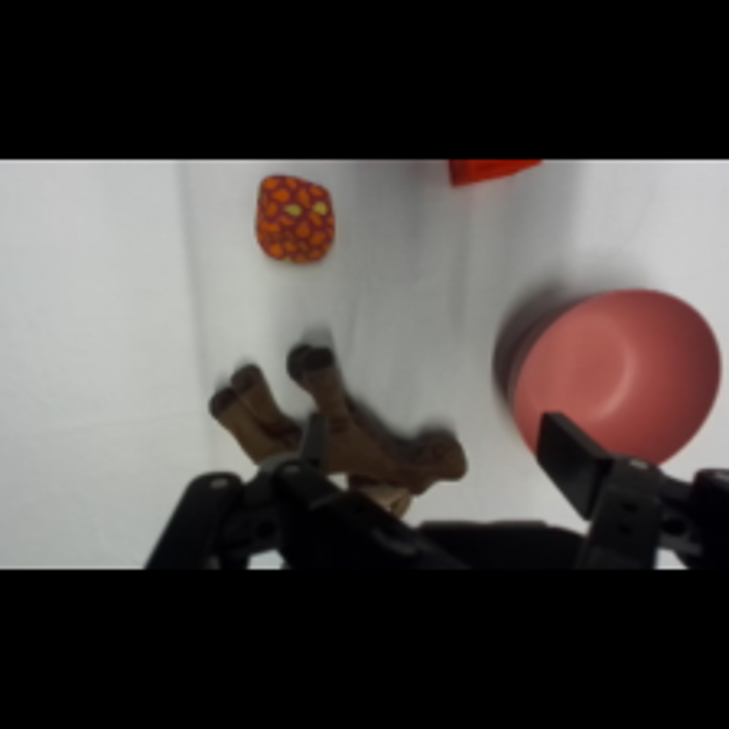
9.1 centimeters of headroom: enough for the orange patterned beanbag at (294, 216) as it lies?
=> yes
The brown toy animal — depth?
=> 36.4 centimeters
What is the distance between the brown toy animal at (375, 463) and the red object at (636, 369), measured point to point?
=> 26.6 centimeters
